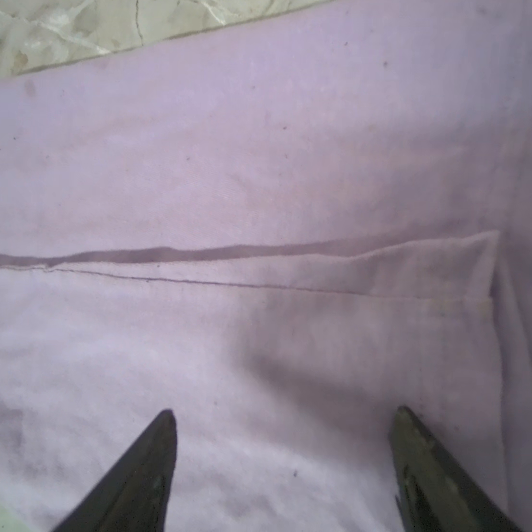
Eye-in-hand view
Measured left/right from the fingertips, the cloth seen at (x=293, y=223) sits 0.5 cm to the right.
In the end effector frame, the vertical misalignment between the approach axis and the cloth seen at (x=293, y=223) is 4.0 cm up.
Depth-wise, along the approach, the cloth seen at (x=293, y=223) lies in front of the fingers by 4.7 cm.
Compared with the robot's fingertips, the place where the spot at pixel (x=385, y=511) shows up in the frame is lower.
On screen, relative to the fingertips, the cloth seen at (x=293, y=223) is higher.
